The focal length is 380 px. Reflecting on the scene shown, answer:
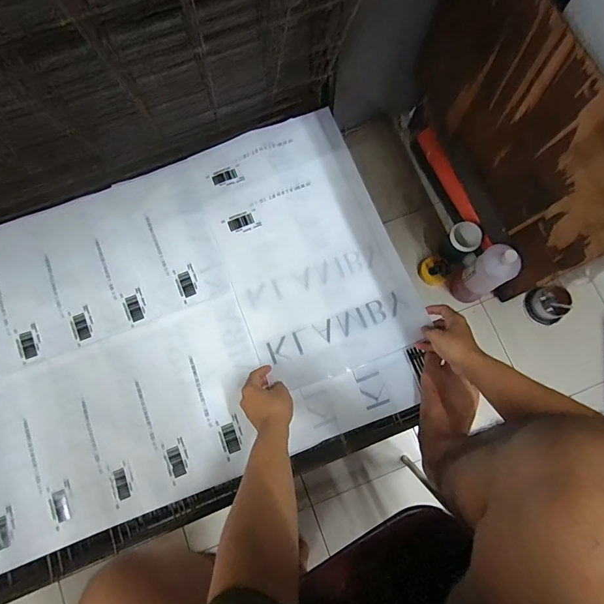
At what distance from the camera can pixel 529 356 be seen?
989 millimetres

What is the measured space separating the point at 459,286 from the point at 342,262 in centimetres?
45.9

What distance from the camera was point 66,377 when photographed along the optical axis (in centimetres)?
66.2

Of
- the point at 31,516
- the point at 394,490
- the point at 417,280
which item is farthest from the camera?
the point at 417,280

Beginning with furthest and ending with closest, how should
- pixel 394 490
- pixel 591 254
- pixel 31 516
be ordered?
pixel 394 490 → pixel 591 254 → pixel 31 516

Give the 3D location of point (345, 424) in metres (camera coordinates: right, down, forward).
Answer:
(0.072, 0.207, 0.629)

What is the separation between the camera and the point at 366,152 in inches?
45.21

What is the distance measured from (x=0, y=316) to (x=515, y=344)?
1.144 m

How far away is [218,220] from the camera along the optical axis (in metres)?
0.728

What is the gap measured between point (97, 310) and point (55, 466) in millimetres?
270

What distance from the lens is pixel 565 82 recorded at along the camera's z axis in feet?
2.026

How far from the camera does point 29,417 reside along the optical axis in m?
0.646

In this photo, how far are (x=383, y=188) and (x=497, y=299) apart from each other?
450 millimetres

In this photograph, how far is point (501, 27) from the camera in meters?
0.693

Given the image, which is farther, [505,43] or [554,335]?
[554,335]

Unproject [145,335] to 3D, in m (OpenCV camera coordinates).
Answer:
(-0.277, 0.061, 0.679)

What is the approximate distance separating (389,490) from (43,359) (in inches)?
31.40

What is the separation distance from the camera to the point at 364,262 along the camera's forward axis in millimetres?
704

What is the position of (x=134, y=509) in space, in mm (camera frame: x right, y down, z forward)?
(-271, 336, 606)

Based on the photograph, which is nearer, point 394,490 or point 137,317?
point 137,317

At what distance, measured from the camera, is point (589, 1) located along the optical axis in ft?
1.922

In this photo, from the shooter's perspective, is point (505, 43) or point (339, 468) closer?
point (505, 43)

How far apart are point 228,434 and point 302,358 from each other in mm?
178
